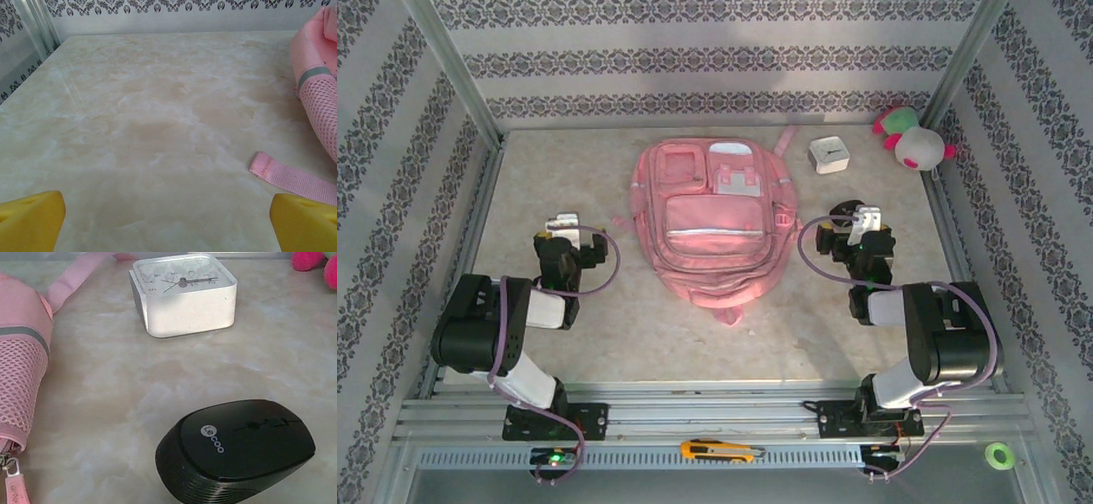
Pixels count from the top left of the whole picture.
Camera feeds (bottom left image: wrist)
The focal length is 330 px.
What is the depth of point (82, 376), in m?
0.264
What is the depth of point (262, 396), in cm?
24.9
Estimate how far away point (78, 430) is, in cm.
22.5
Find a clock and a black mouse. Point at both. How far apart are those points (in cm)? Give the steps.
Clock: pixel (183, 295), depth ≈ 28.0 cm
Black mouse: pixel (235, 450), depth ≈ 18.0 cm
Difference in the image plane ≈ 11.9 cm
Depth difference = 28.0 - 18.0 = 10.0 cm
Distance = sqrt(difference in the image plane^2 + depth difference^2) = sqrt(11.9^2 + 10.0^2) = 15.5 cm
